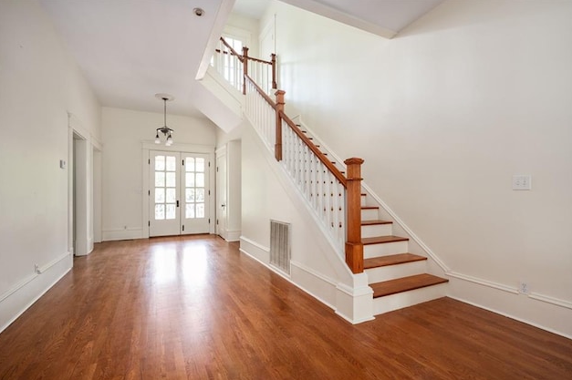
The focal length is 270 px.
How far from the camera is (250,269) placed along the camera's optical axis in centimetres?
387

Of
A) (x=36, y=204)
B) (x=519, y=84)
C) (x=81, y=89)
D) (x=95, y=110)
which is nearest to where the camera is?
(x=519, y=84)

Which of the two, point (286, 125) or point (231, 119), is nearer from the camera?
point (286, 125)

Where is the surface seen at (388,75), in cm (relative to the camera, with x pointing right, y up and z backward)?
(130, 147, -342)

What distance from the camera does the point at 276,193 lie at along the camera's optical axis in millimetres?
3773

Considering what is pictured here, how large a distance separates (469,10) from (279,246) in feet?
10.8

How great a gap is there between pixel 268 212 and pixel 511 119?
295 centimetres

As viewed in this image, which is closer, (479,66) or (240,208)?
(479,66)

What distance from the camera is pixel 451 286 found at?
9.00ft

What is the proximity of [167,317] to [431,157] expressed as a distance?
309 cm

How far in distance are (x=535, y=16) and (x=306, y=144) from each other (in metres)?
2.16

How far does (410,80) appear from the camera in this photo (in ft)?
10.3

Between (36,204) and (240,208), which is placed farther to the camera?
(240,208)

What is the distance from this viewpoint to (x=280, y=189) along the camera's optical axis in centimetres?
367

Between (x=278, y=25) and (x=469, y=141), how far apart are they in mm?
5063

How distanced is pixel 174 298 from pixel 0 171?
6.00 ft

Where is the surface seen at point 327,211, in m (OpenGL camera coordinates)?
(0.42, -0.22, -2.74)

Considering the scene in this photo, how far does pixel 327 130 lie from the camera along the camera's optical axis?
450 cm

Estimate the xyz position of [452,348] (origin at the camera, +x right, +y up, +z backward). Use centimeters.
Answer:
(117, -111, -186)

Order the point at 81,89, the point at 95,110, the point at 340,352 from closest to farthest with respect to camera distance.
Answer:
the point at 340,352, the point at 81,89, the point at 95,110

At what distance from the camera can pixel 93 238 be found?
224 inches

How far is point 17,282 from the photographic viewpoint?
96.0 inches

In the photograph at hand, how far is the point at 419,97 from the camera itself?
10.00 ft
